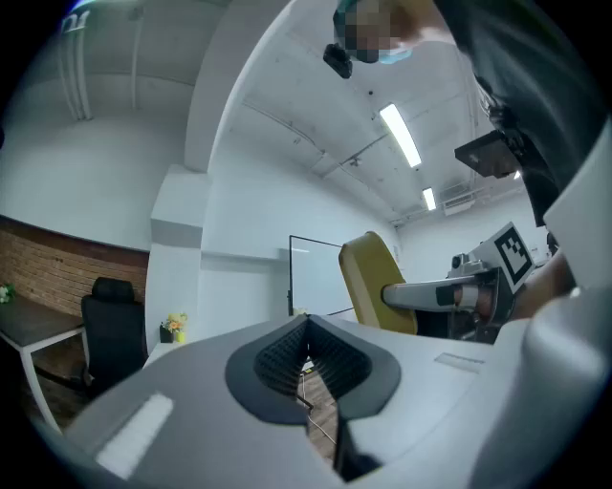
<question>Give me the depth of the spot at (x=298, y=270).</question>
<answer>1.45 meters.</answer>
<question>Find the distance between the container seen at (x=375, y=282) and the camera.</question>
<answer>0.16 meters.</answer>
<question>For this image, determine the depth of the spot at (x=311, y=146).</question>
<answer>1.84 meters.</answer>
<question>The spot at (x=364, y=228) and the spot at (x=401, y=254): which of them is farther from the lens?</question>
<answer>The spot at (x=401, y=254).</answer>
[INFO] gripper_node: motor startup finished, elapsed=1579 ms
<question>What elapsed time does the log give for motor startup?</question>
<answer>1579 ms</answer>
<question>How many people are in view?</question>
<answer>One person</answer>
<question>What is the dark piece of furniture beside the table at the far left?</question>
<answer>It is a black office chair.</answer>
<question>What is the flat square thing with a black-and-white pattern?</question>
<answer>A printed marker tag</answer>
